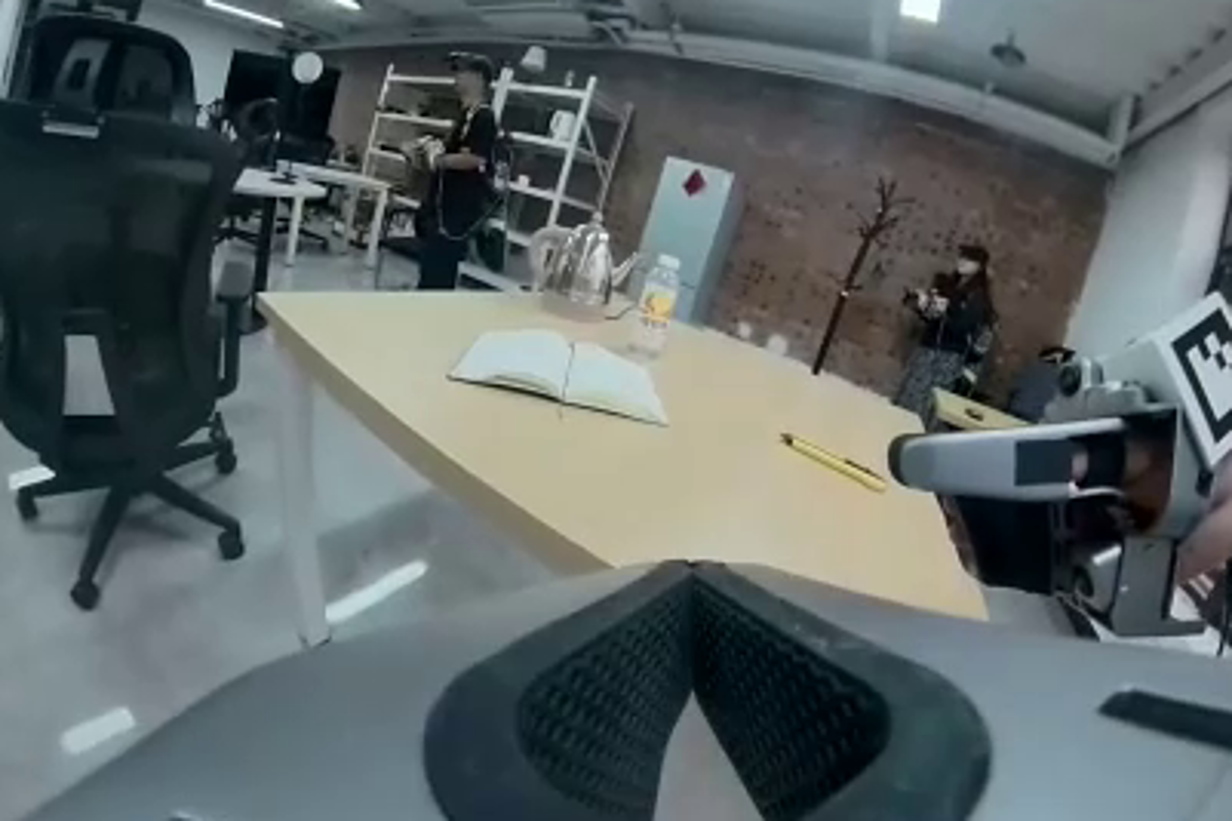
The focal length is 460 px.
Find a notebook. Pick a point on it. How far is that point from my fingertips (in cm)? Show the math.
Where the fingertips would meet: pixel (709, 558), depth ~ 11.0 cm
Notebook: pixel (523, 361), depth ~ 63.5 cm
Ahead = object depth - fingertip depth = 63.5 - 11.0 = 52.5 cm
Right of the fingertips ~ -22.5 cm
Down from the fingertips ~ -3.0 cm
Straight-line distance = sqrt(ahead**2 + right**2 + down**2) = sqrt(52.5**2 + (-22.5)**2 + (-3.0)**2) = 57.2 cm
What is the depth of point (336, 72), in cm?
327.5
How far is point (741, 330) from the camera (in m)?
3.638
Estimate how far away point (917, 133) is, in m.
3.010
